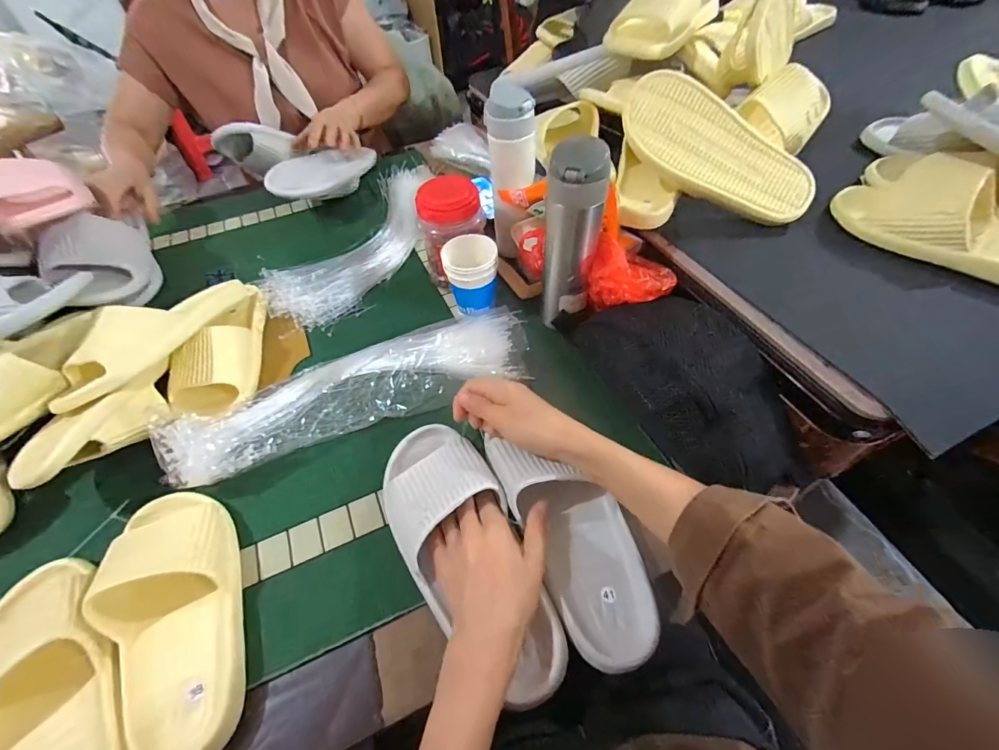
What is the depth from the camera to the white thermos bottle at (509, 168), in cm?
62.0
